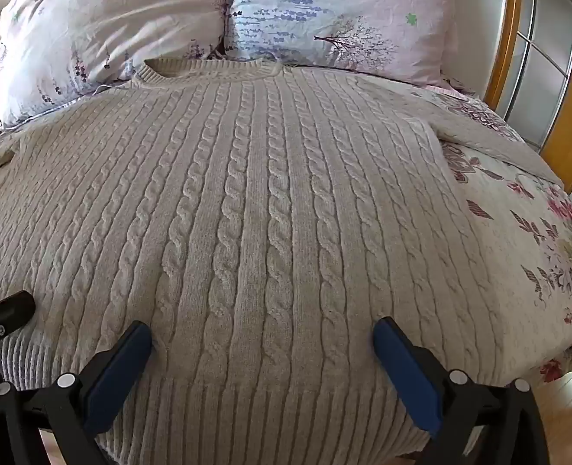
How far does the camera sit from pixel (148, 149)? about 20 centimetres
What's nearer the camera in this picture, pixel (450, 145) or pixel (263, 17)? pixel (450, 145)
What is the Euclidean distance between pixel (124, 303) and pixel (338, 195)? about 14 centimetres
